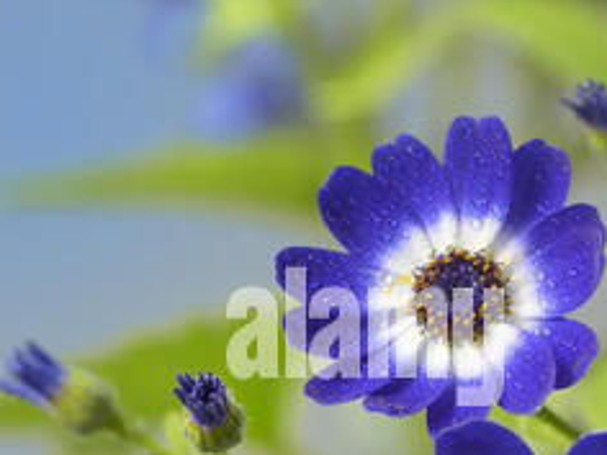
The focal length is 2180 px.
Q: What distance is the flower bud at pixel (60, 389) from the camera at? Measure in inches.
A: 10.4 inches
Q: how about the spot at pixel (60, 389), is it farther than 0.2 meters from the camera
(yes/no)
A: yes
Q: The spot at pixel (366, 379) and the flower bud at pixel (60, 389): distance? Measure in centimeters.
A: 3.9 centimeters
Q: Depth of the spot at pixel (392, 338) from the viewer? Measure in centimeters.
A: 26.0 centimeters
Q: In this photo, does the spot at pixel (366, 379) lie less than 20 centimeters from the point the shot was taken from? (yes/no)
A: no
